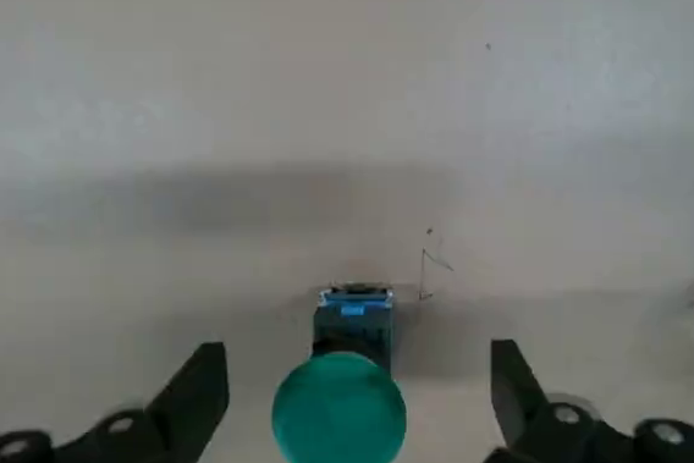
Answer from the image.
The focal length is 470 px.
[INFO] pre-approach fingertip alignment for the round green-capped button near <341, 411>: left: 4 mm / down: 4 mm
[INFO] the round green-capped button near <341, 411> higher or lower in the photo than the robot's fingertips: lower
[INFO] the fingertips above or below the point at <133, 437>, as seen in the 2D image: above
